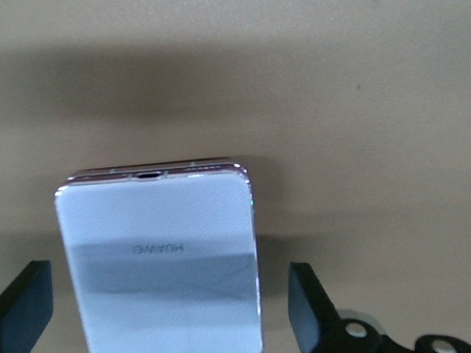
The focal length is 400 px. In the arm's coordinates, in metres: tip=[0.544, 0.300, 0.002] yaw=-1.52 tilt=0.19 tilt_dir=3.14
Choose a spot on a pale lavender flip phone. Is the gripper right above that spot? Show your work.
Pale lavender flip phone: at (162, 260)
Where the gripper would land: (170, 271)
Offset right in the picture: about -0.002 m
Offset up in the picture: about 0.011 m
Picture right, in the arm's axes = (cos(yaw), sin(yaw)) = (cos(-1.52), sin(-1.52)) = (0.051, -0.999)
Picture up, in the arm's axes = (-sin(yaw), cos(yaw)) = (0.999, 0.051)
Move = offset right * picture right + offset up * picture up = -0.002 * (0.051, -0.999) + 0.011 * (0.999, 0.051) = (0.011, 0.003) m
Goal = tip + move = (0.544, 0.300) + (0.011, 0.003) = (0.555, 0.303) m
Length of the move = sqrt(0.011^2 + 0.003^2) = 0.011 m
Lined up (within 0.02 m)? 0.011 < 0.02, so yes
